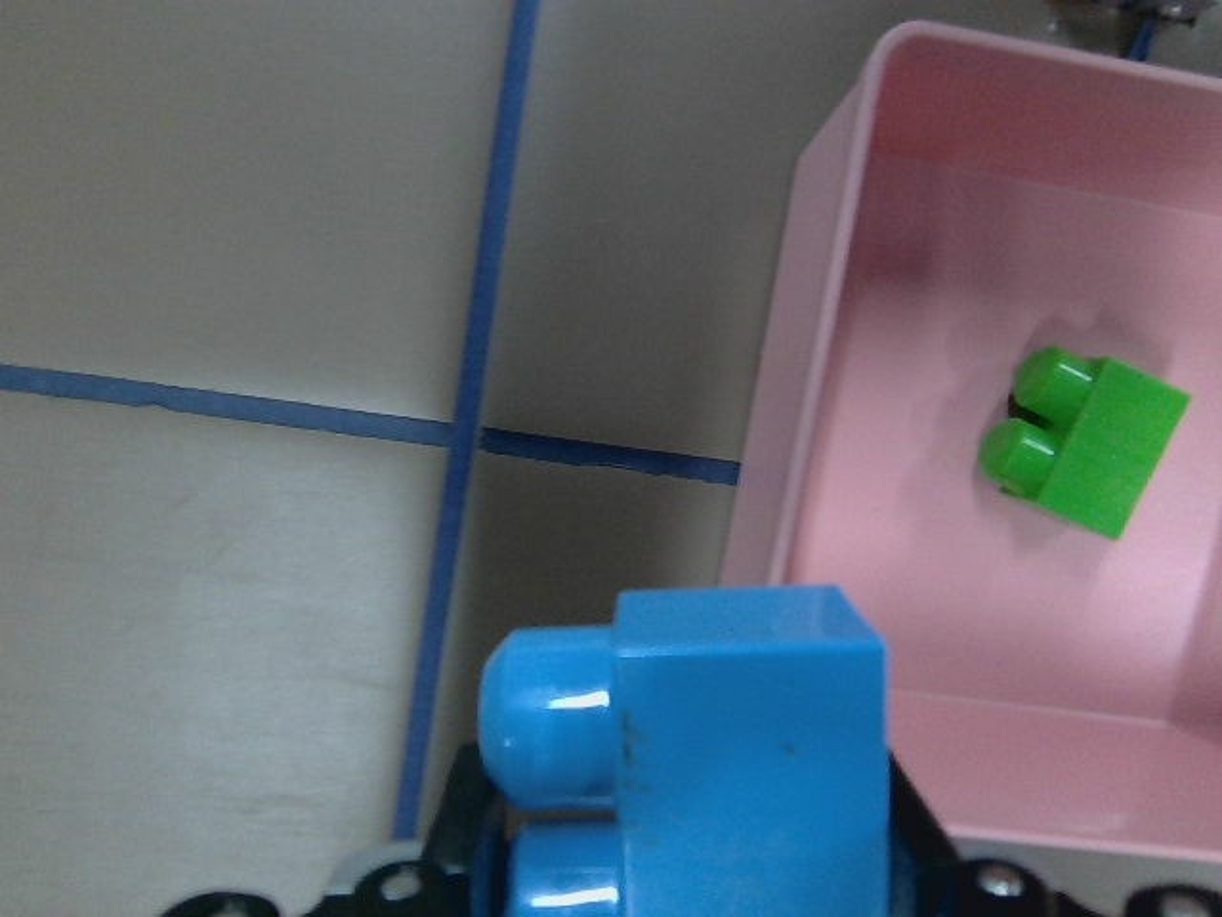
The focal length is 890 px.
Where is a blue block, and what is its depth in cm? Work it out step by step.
Location: (715, 717)
Edges: (484, 751), (884, 751)
Size in pixels = 884 - 484 = 400 px
Real size ≈ 5.7 cm
Depth = focal length × real size / size in pixels = 890 × 5.7 / 400 = 12.7 cm
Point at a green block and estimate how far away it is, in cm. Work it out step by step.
Location: (1083, 447)
Edges: (1044, 506), (1115, 360)
Size in pixels = √((1115 - 1044)² + (506 - 360)²) = 162 px
Real size ≈ 5.9 cm
Depth = focal length × real size / size in pixels = 890 × 5.9 / 162 = 32.4 cm
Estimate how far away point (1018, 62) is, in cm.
24.4
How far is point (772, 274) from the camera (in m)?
0.349
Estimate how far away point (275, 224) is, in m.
0.336
